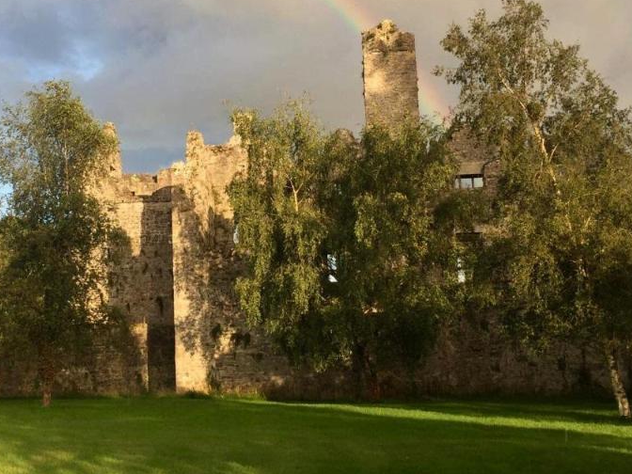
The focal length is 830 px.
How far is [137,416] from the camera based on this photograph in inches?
897

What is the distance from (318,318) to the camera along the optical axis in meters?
26.6

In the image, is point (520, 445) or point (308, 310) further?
point (308, 310)

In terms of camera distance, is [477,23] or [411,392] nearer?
[477,23]

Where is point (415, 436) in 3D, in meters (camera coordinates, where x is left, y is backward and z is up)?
(-1.82, -15.92, -3.71)

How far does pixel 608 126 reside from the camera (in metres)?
23.7

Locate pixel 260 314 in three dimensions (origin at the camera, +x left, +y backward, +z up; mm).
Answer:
(1825, -27342, -2543)

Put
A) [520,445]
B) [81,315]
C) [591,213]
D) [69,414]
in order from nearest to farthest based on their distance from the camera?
[520,445] → [591,213] → [69,414] → [81,315]

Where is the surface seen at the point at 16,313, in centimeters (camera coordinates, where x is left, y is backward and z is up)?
(1028, -2778, -265)

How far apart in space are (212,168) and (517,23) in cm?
1411

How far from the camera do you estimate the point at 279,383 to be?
31.6 m

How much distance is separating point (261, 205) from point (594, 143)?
10.2 metres

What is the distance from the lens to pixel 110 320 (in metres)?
30.5

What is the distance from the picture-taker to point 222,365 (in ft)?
105

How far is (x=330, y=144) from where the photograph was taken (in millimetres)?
27960

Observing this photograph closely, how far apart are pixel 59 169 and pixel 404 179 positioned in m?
12.9

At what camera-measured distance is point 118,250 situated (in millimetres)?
36255

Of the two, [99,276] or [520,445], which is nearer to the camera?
[520,445]

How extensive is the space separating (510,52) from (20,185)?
57.6 ft

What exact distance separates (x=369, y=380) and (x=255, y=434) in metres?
12.6

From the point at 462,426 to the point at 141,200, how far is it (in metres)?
24.4

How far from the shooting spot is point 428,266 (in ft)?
89.3

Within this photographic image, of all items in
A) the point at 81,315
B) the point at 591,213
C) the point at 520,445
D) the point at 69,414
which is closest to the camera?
the point at 520,445
